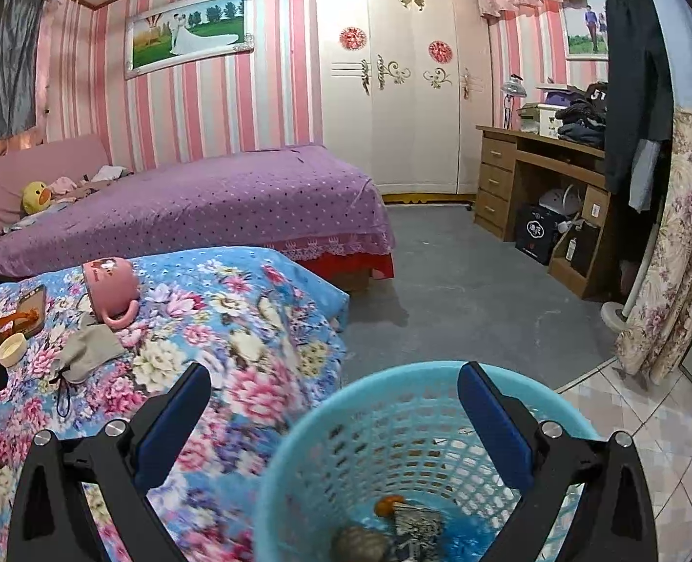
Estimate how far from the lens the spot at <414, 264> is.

About 5.0 feet.

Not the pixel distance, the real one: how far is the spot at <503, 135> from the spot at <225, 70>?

About 8.0 feet.

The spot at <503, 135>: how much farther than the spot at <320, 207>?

About 2.1 feet.

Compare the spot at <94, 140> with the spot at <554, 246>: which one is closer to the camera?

The spot at <554, 246>.

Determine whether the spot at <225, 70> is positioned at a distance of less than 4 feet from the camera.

No.

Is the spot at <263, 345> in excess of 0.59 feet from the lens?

Yes.

